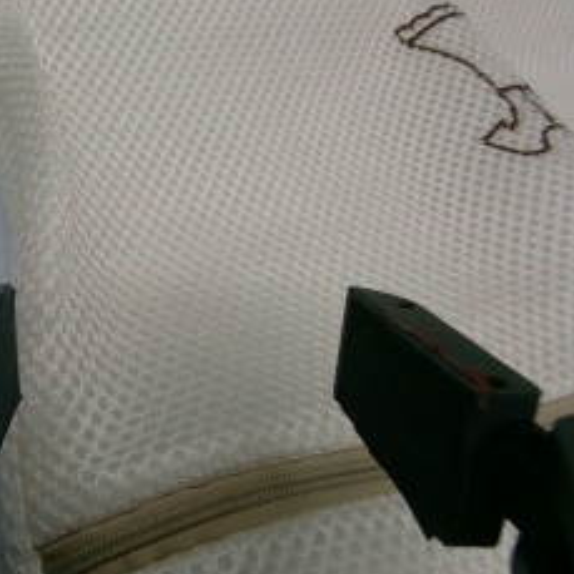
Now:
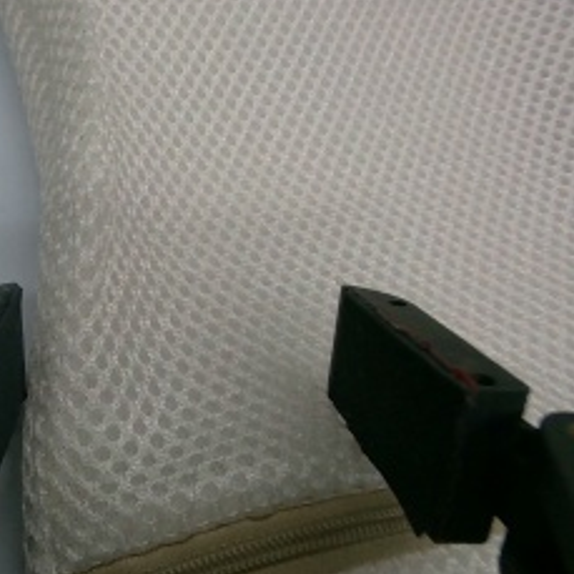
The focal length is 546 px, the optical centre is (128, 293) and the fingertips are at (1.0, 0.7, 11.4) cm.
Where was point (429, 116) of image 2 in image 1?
[334, 167]
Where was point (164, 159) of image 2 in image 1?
[112, 209]
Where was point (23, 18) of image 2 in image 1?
out of view
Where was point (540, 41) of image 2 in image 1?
[417, 105]
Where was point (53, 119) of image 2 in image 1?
[19, 180]
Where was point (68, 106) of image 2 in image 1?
[31, 169]
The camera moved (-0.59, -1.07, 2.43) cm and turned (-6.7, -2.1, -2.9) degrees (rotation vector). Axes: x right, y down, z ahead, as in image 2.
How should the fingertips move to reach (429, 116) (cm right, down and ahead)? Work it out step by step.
In image 1: (334, 167)
Lens distortion: small
Without the rotation = (334, 167) rotated by (6.7, 2.1, 2.9) degrees = (373, 107)
Shift in x = 373 - 429 = -56 px
Pixels from centre = 373 - 128 = 245 px
Depth = (focal length * move right - pixels from centre * move ahead) / shift = (546 * (-0.59) - 245 * 2.43) / (-56) = (-322.14 - 595.35) / (-56) = -917.49 / (-56) = 16.4 cm
Right of the camera: about 9.2 cm
Down from the camera: about -5.4 cm
From the fingertips = (right, down, depth) - fingertips = (9.2, -5.4, 16.4) - (1.0, 0.7, 11.4) = (8.2, -6.1, 5.0) cm
Would the fingertips close on that exact spot? no
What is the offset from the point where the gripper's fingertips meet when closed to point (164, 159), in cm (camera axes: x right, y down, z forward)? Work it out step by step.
In image 1: (112, 209)
Lens distortion: small
Without the rotation = (112, 209) rotated by (6.7, 2.1, 2.9) degrees = (138, 142)
Shift in x = 138 - 164 = -26 px
Pixels from centre = 138 - 128 = 10 px
Depth = (focal length * move right - pixels from centre * move ahead) / shift = (546 * (-0.59) - 10 * 2.43) / (-26) = (-322.14 - 24.3) / (-26) = -346.44 / (-26) = 13.3 cm
Right of the camera = (x - centre x) * depth / focal length = (164 - 128) * 13.3 / 546 = 0.9 cm
Down from the camera = (y - centre y) * depth / focal length = (159 - 293) * 13.3 / 546 = -3.3 cm
From the fingertips = (right, down, depth) - fingertips = (0.9, -3.3, 13.3) - (1.0, 0.7, 11.4) = (-0.1, -4.0, 1.9) cm
Would the fingertips close on that exact spot? no
